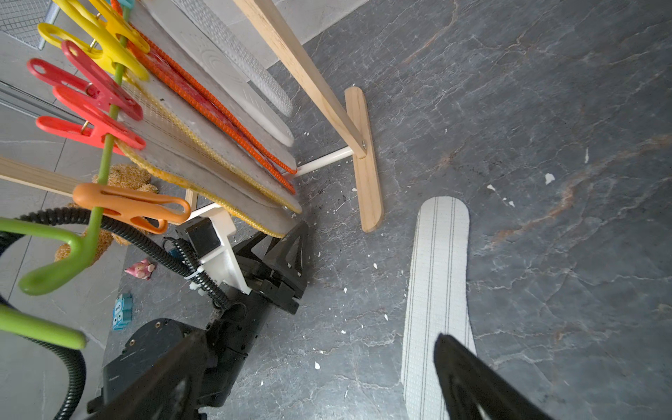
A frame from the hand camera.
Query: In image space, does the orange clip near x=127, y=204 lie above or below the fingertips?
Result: Above
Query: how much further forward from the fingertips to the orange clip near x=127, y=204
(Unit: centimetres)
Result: 6.4 centimetres
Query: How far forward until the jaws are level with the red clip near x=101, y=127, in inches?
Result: 3.5 inches
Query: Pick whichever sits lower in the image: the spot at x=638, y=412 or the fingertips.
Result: The spot at x=638, y=412
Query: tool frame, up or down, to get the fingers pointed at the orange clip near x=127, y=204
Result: Up
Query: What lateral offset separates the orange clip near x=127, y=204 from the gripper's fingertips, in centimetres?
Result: Left by 11.9 centimetres
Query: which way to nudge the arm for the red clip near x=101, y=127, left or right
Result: Left
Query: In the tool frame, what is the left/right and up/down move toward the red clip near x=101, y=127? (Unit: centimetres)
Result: Left by 14.1 centimetres, up by 6.6 centimetres
